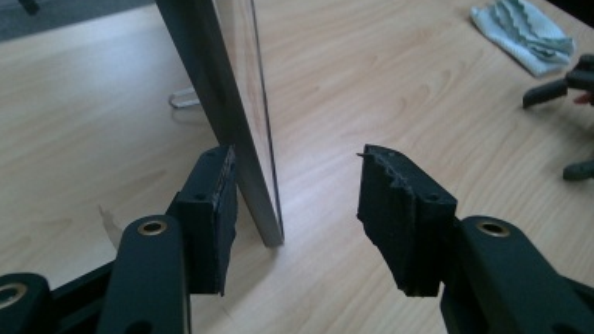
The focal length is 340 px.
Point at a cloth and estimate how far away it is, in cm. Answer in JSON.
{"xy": [511, 22], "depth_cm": 43.7}
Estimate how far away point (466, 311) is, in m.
0.069
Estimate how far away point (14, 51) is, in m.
0.298
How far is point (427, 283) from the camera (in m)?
0.080
